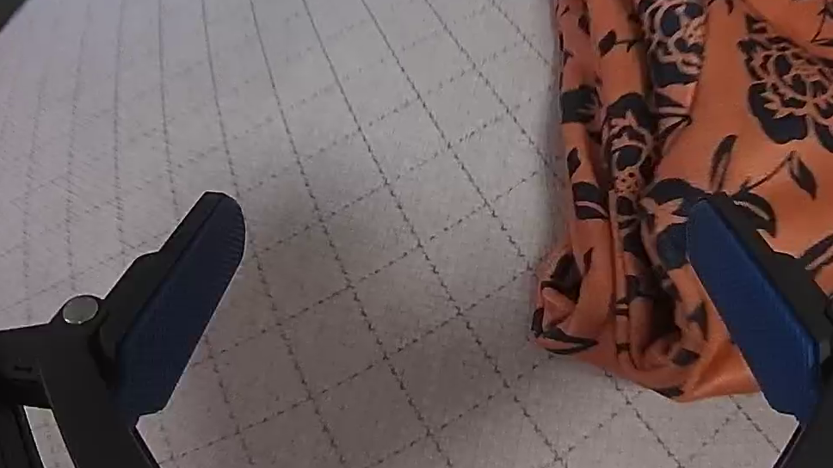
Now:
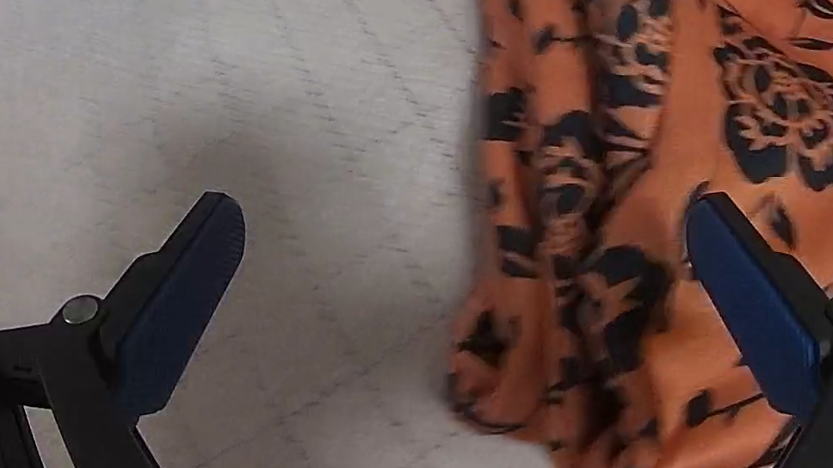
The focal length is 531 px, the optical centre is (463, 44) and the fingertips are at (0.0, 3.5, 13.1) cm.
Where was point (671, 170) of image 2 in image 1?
[706, 130]
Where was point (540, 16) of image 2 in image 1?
[603, 27]
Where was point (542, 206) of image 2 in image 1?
[607, 166]
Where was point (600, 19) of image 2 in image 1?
[649, 23]
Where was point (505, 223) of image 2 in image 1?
[579, 180]
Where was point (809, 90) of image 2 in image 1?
[825, 74]
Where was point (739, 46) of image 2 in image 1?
[762, 41]
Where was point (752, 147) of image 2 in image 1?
[775, 116]
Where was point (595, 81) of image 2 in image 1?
[647, 70]
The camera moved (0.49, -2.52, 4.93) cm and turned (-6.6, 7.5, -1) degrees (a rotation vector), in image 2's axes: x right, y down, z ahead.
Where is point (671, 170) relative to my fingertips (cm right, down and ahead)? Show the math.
Same point in image 1: (706, 130)
Lens distortion: noticeable, but triangulation still works here
With the camera's turn undone = (706, 130) rotated by (6.6, -7.5, 1) degrees = (623, 69)
Shift in y = 69 − 170 = -101 px
Pixels from centre = 69 − 44 = 25 px
Depth = (focal length × move down − pixels from centre × move ahead) / shift = (531 × (-2.52) − 25 × 4.93) / (-101) = (-1338.12 − 123.25) / (-101) = -1461.37 / (-101) = 14.5 cm
Right of the camera ≈ 6.1 cm
Down from the camera ≈ 3.7 cm
Offset = (right, down, depth) − fingertips = (6.1, 3.7, 14.5) − (0.0, 3.5, 13.1) = (6.1, 0.2, 1.4) cm
Between the fingers? no
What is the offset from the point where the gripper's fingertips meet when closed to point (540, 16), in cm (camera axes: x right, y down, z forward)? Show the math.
Same point in image 1: (603, 27)
Lens distortion: small
With the camera's turn undone = (603, 27) rotated by (6.6, -7.5, 1) degrees = (532, -32)
Shift in y = -32 − 16 = -48 px
Pixels from centre = -32 − 44 = -76 px
Depth = (focal length × move down − pixels from centre × move ahead) / shift = (531 × (-2.52) − (-76) × 4.93) / (-48) = (-1338.12 − (-374.68)) / (-48) = -963.44 / (-48) = 20.1 cm
Right of the camera = (x − centre x) × depth / focal length = (540 − 463) × 20.1 / 531 = 2.9 cm
Down from the camera = (y − centre y) × depth / focal length = (16 − 44) × 20.1 / 531 = -1.1 cm
Offset = (right, down, depth) − fingertips = (2.9, -1.1, 20.1) − (0.0, 3.5, 13.1) = (2.9, -4.6, 7.0) cm
Between the fingers? no
